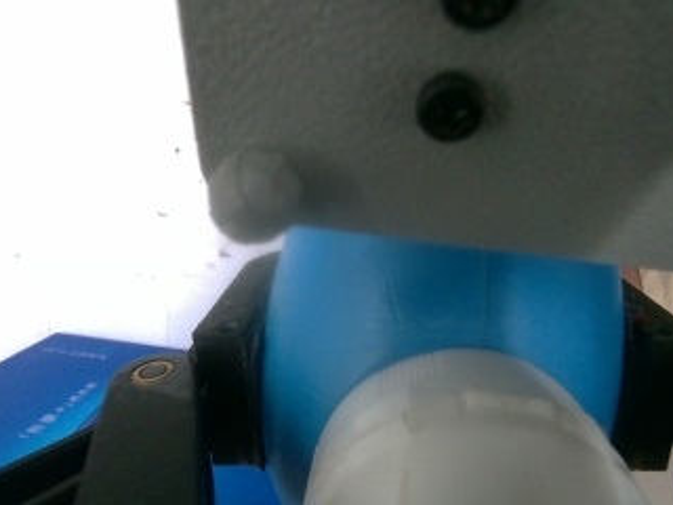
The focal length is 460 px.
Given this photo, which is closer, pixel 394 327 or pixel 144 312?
pixel 394 327

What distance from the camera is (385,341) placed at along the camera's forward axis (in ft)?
0.24

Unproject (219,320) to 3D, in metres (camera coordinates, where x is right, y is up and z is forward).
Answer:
(-0.021, -0.012, 0.084)

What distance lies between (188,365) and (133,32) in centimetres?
29.3

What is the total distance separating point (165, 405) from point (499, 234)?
0.05m

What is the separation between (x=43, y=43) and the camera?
308 mm

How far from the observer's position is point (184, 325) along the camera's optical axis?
0.33m

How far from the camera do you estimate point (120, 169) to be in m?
0.32

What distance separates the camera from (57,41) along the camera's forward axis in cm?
30.7

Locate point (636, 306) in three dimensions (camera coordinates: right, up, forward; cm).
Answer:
(5.6, -1.0, 8.0)

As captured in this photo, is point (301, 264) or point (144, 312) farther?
point (144, 312)

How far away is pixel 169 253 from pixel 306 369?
0.27 m

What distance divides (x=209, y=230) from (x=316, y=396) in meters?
0.26

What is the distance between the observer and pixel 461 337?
7.2cm

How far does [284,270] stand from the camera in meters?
0.09

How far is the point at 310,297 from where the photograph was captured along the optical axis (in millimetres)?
80

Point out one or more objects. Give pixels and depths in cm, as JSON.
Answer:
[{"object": "white cap", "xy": [465, 442], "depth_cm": 5.3}]
